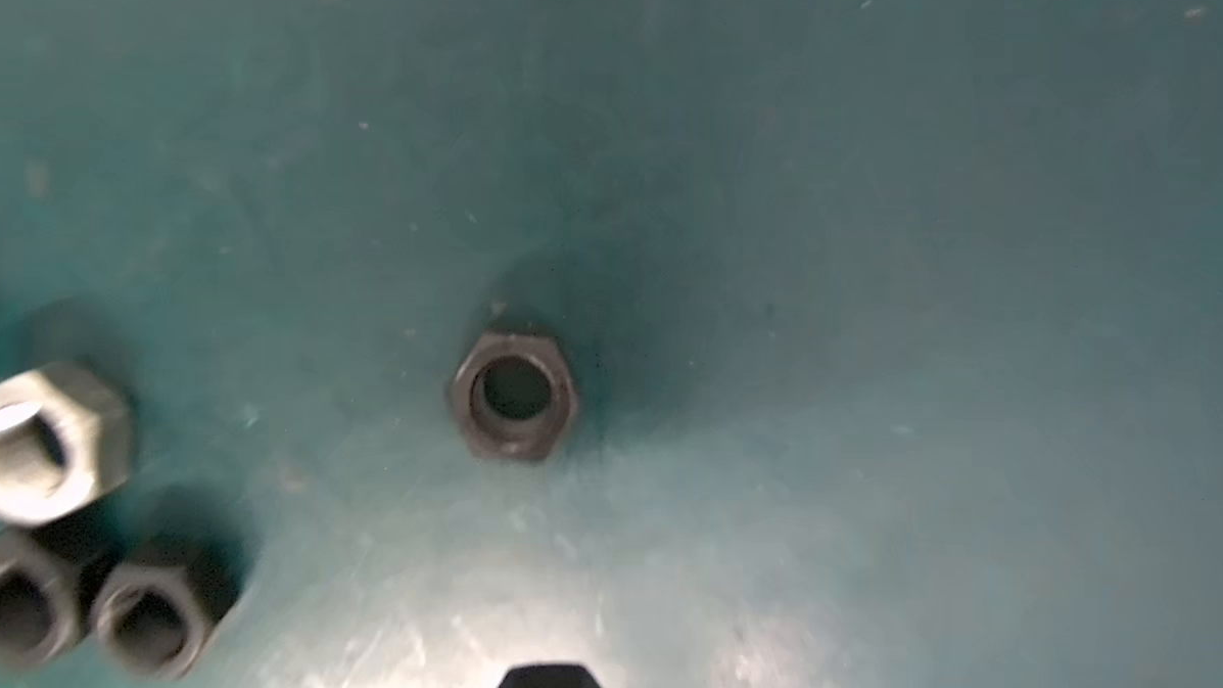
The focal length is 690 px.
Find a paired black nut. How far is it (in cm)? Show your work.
Pixel: (517, 401)
Edges: (448, 392), (578, 400)
Size in pixels = √((578 - 448)² + (400 - 392)²) = 130 px
Actual size ≈ 2.2 cm
Depth = focal length × actual size / size in pixels = 690 × 2.2 / 130 = 11.7 cm
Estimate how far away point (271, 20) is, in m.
0.12
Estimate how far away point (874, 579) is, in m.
0.13
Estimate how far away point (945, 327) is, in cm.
12.3
